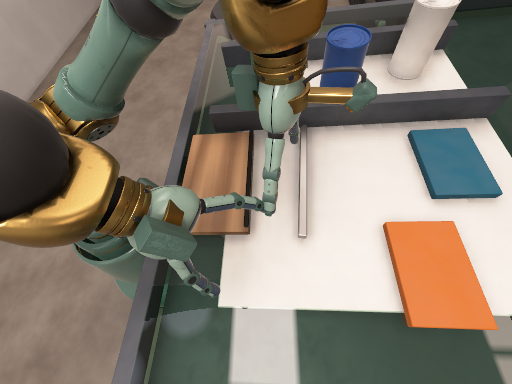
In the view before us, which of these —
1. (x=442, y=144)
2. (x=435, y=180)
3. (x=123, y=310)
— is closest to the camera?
(x=435, y=180)

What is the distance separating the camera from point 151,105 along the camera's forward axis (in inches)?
71.98

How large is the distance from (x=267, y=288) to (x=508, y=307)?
0.288 meters

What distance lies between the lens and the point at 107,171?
5.30 inches

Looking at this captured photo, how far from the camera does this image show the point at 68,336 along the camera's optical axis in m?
1.067

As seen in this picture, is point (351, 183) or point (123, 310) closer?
point (351, 183)

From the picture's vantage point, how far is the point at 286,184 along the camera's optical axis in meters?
0.392

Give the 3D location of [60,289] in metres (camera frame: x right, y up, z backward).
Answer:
(-0.996, -0.497, -1.180)

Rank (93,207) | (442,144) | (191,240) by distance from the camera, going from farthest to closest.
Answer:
(442,144), (191,240), (93,207)

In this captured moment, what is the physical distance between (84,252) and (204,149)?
2.264ft

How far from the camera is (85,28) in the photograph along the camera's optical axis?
263.2 centimetres

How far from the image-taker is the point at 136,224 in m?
0.142

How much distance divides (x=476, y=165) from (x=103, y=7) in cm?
56.1

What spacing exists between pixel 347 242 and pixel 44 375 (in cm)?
143.5

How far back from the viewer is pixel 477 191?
33.6 cm

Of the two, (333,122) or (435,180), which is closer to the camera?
(435,180)

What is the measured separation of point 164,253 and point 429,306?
0.309 meters

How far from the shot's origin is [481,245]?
313 mm

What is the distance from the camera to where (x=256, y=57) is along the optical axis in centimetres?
15.0

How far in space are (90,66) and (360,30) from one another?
41.9 cm

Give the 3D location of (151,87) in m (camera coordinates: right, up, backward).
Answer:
(-0.878, 0.878, -1.945)

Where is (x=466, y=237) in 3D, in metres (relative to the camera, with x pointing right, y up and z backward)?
(0.291, -0.063, -0.320)

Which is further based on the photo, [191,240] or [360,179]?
[360,179]
